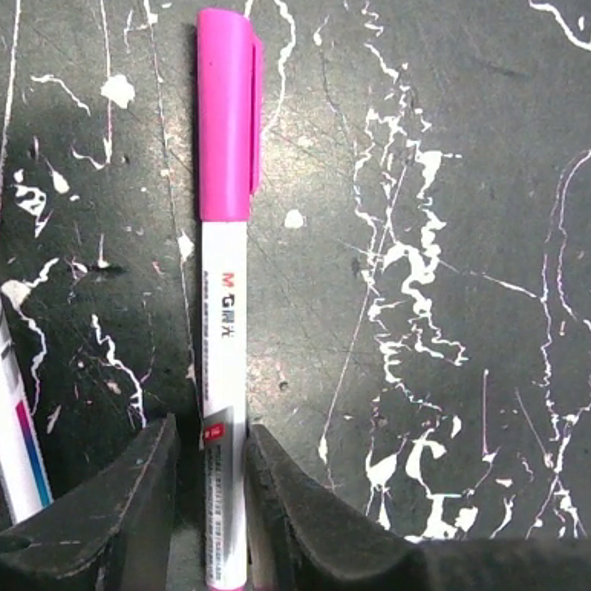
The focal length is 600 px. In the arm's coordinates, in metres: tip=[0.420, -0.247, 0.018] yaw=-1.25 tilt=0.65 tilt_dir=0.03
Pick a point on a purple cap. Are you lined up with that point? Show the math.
Purple cap: at (230, 48)
Where the gripper would land if lowered straight down: (207, 433)
Offset right in the image ≈ 0.003 m
Offset up in the image ≈ 0.085 m
Image right, in the arm's axes = (cos(yaw), sin(yaw)) = (cos(-1.25), sin(-1.25)) = (0.315, -0.949)
Image up, in the arm's axes = (-sin(yaw), cos(yaw)) = (0.949, 0.315)
Move = offset right · image right + offset up · image up = 0.003 · (0.315, -0.949) + 0.085 · (0.949, 0.315) = (0.082, 0.024) m
Target = tip + move = (0.420, -0.247) + (0.082, 0.024) = (0.502, -0.223) m
Length of the move = √(0.082² + 0.024²) = 0.085 m
Lined up (within 0.02 m)? 0.085 ≥ 0.02, so no
